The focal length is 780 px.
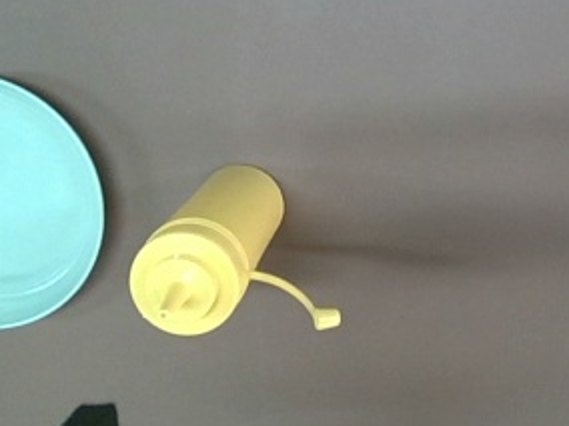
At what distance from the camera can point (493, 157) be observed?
556mm

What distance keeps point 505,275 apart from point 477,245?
32 millimetres

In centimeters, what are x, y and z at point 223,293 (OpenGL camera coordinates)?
(-3.3, -4.4, -44.8)

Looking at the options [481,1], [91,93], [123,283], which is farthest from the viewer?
[123,283]

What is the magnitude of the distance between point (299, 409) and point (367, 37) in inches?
11.98

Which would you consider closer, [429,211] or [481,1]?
[481,1]

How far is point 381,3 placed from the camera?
53.9cm

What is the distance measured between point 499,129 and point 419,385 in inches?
8.50

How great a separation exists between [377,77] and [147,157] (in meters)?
0.19

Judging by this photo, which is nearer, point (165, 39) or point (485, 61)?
point (485, 61)

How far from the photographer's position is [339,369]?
630mm

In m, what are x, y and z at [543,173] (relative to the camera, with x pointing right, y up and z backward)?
(0.191, 0.029, -0.552)

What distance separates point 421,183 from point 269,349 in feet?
0.60

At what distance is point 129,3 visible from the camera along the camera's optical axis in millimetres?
574

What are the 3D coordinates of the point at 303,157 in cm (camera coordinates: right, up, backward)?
(1.5, 4.2, -58.4)

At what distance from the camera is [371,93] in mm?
559

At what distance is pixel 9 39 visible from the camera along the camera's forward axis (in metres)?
0.60

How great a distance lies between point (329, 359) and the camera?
24.75 inches

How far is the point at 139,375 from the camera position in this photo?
2.180 ft

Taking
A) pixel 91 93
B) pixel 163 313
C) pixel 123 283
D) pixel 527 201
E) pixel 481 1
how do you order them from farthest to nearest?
pixel 123 283, pixel 91 93, pixel 527 201, pixel 481 1, pixel 163 313

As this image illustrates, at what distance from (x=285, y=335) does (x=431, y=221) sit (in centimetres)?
14.9

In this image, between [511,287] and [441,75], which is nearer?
[441,75]

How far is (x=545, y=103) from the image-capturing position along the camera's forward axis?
53.7 cm
